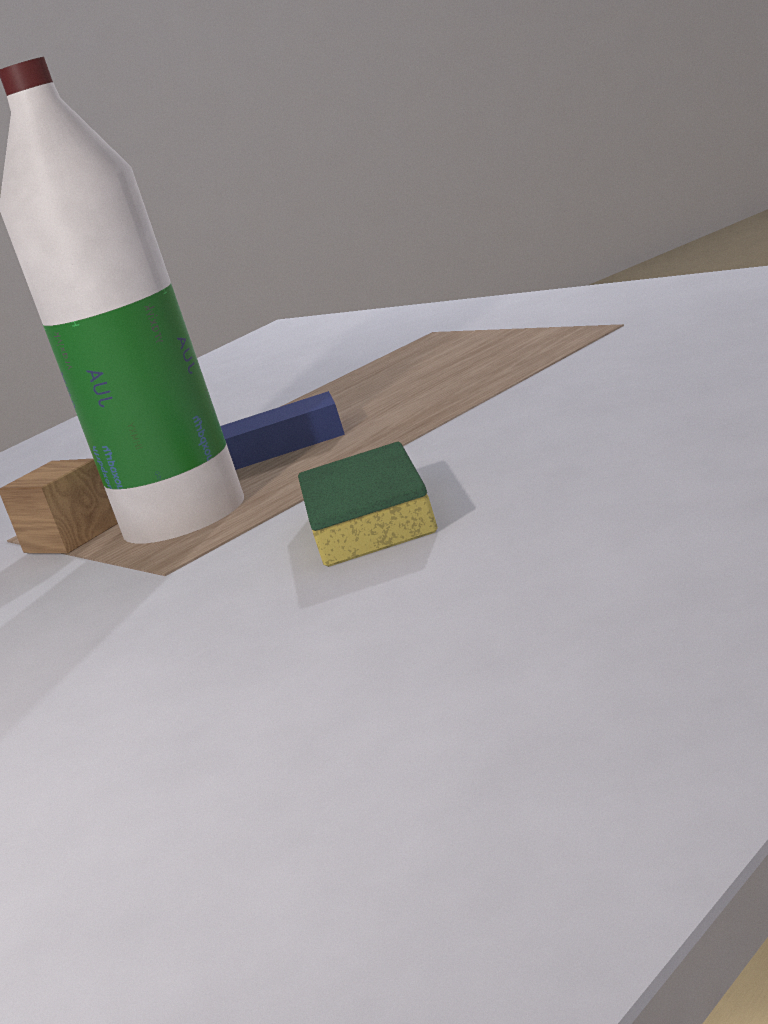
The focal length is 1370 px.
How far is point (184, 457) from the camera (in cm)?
89.8
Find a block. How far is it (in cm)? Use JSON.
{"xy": [58, 506], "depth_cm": 94.0}
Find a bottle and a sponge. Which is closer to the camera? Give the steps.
Bottle: at (111, 317), depth: about 86.2 cm
Sponge: at (366, 503), depth: about 77.1 cm
Comparison: 77.1 < 86.2
Closer: sponge
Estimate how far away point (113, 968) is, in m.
0.473
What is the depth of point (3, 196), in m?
0.858
